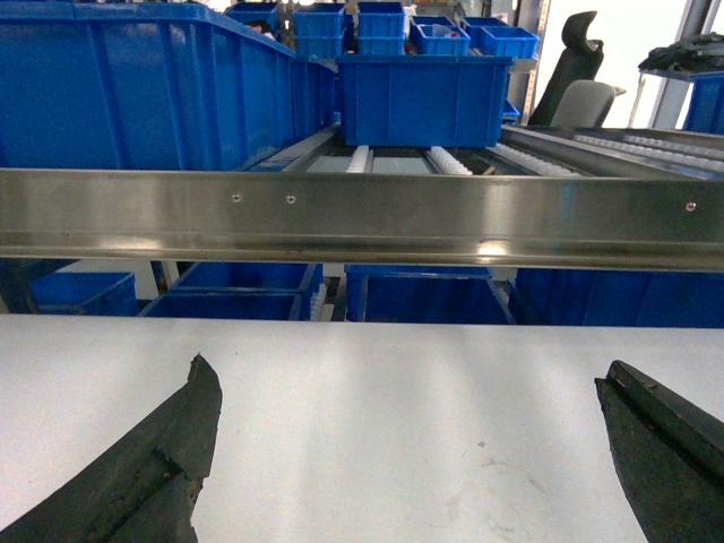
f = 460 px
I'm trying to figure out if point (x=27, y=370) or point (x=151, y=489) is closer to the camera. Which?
point (x=151, y=489)
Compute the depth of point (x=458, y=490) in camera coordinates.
362 millimeters
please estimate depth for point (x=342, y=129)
941 millimeters
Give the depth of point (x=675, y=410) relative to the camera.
80 millimeters
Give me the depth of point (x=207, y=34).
434 millimeters
